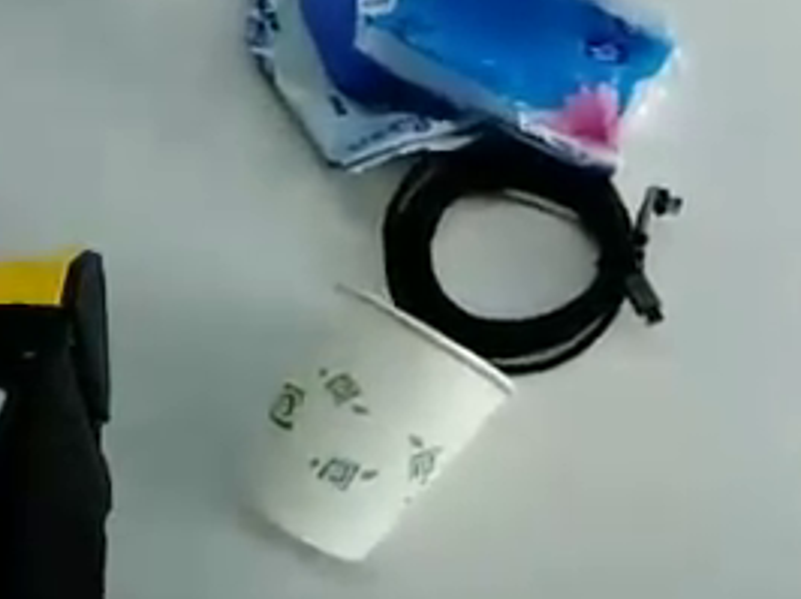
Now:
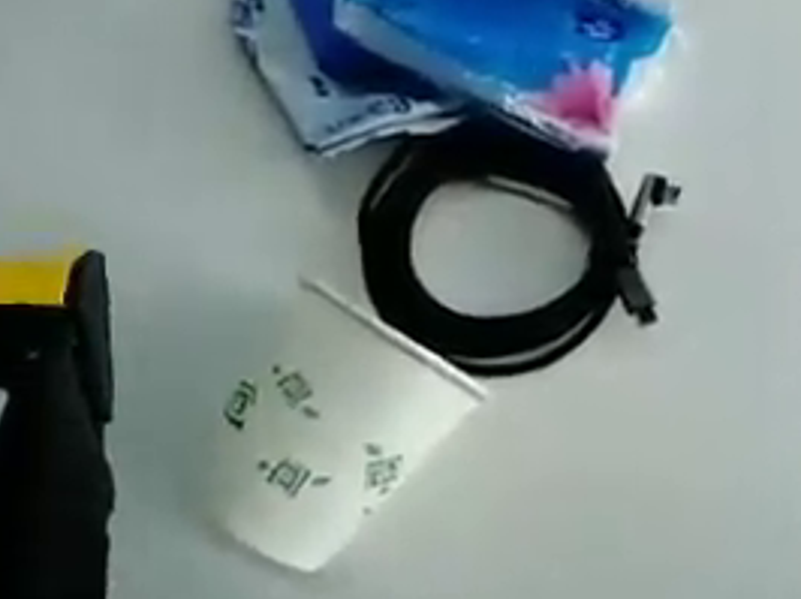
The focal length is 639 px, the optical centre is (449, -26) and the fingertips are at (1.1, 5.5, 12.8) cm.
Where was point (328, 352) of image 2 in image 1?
[376, 354]
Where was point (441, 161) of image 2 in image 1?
[459, 175]
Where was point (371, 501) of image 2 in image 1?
[413, 491]
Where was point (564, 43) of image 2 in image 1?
[575, 66]
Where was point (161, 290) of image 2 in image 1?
[188, 299]
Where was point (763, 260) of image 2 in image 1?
[764, 264]
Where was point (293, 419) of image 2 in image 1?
[341, 418]
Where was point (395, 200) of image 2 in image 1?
[417, 212]
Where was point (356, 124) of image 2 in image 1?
[378, 142]
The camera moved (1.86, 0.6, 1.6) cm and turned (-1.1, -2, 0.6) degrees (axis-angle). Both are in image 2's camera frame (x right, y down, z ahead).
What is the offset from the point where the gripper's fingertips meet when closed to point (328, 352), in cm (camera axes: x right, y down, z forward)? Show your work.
In image 1: (376, 354)
Lens distortion: too large to triangulate
Depth ≈ 15.4 cm
Right of the camera ≈ -3.4 cm
Down from the camera ≈ 10.6 cm
Offset = (right, down, depth) − fingertips = (-3.4, 10.6, 15.4) − (1.1, 5.5, 12.8) = (-4.5, 5.1, 2.6) cm
Between the fingers? no
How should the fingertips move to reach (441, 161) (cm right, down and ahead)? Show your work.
In image 1: (459, 175)
Lens distortion: small
Without the rotation = (459, 175) rotated by (1.1, 2, -0.6) degrees = (483, 162)
Parallax in x = 483 − 441 = 42 px
Pixels from centre = 483 − 449 = 34 px
Depth = (focal length × move right − pixels from centre × move ahead) ÷ parallax = (639 × 1.86 − 34 × 1.6) ÷ 42 = (1188.54 − 54.4) ÷ 42 = 1134.14 ÷ 42 = 27.0 cm
Right of the camera ≈ -0.4 cm
Down from the camera ≈ 8.2 cm
Offset = (right, down, depth) − fingertips = (-0.4, 8.2, 27.0) − (1.1, 5.5, 12.8) = (-1.5, 2.7, 14.2) cm
Between the fingers? no
